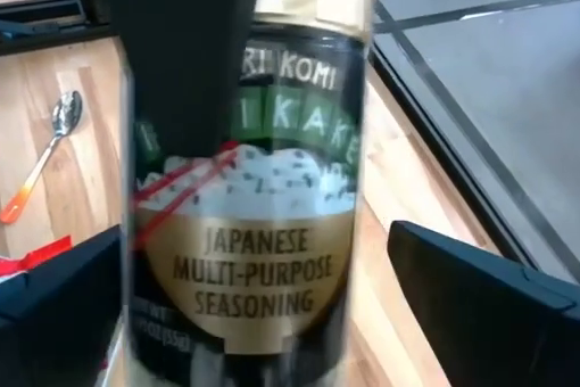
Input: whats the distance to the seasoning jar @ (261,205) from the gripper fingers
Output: Approx. 4.4 centimetres
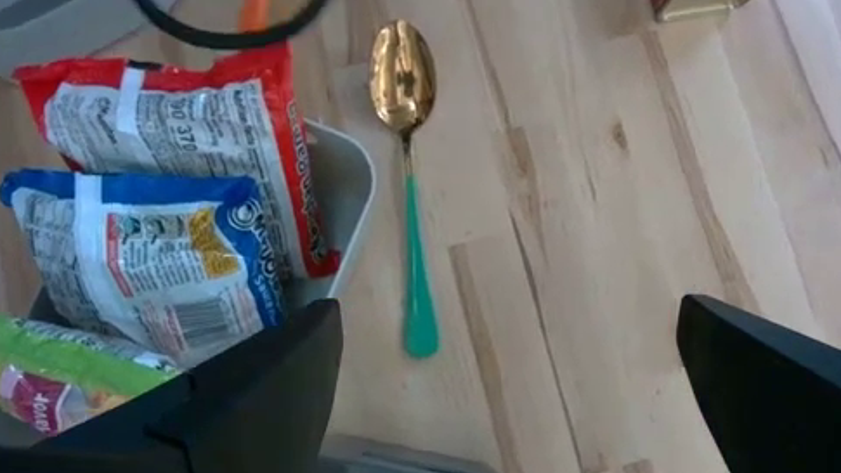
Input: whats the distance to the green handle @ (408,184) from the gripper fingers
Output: Approx. 25.2 centimetres
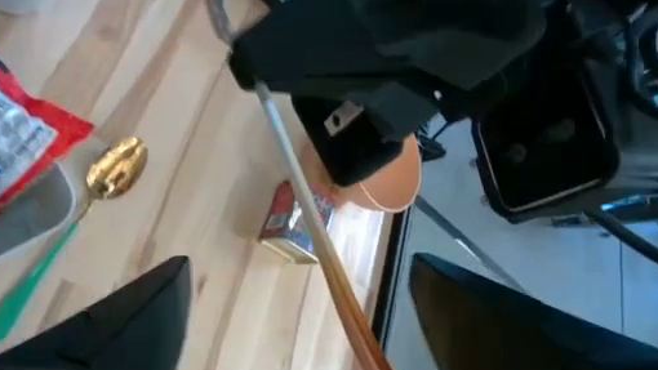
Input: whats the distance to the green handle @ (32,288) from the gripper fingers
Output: Approx. 31.4 centimetres
